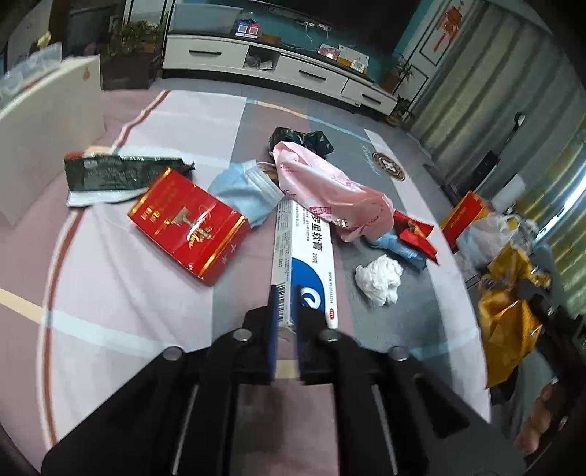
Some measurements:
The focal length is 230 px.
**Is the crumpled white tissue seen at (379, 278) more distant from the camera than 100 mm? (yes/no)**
Yes.

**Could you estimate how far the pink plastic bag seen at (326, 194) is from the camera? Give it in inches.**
8.0 in.

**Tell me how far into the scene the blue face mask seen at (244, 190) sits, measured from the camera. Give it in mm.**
180 mm.

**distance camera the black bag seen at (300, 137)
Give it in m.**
0.247 m.

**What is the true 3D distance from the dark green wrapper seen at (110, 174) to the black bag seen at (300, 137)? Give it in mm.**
211 mm.

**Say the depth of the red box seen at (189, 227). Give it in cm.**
15.6 cm.

